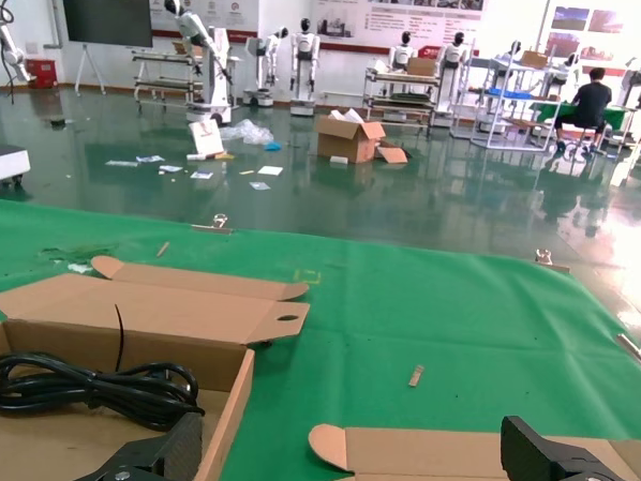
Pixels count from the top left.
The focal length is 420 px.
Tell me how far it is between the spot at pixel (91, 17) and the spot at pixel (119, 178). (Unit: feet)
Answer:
My estimate is 13.0 feet.
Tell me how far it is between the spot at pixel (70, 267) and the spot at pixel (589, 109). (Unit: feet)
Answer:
My estimate is 18.4 feet.
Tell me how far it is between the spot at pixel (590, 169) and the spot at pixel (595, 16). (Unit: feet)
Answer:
My estimate is 6.3 feet.
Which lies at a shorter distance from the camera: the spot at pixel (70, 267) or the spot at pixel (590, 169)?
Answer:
Closer: the spot at pixel (70, 267)
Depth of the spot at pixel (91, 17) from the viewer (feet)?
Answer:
19.1 feet or so.
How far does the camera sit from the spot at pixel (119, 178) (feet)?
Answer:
Approximately 10.7 feet.
